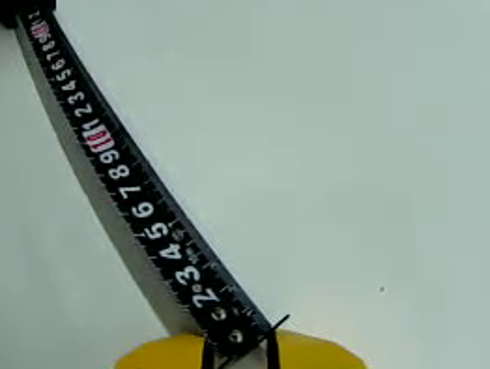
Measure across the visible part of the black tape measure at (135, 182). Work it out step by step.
True span ≈ 2.0 cm
Opposite edges: (110, 200), (152, 171)
Span in the image = √((152 − 110)² + (200 − 171)²) = 51 px
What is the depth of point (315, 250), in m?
0.148
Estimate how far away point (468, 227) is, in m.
0.157
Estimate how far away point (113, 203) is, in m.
0.153
